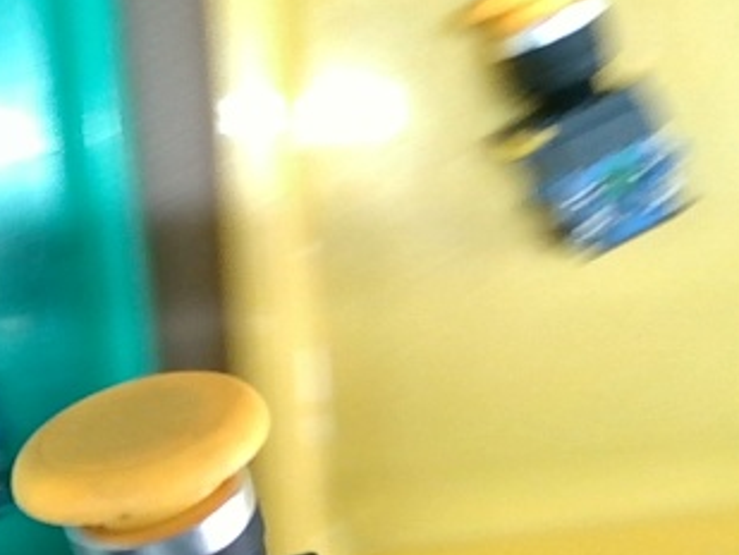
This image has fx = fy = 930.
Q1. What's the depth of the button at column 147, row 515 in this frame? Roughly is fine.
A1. 5 inches.

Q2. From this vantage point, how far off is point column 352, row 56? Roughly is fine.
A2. 11 inches.

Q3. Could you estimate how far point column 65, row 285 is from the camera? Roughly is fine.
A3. 10 inches.

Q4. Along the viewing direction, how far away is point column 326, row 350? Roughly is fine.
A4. 11 inches.

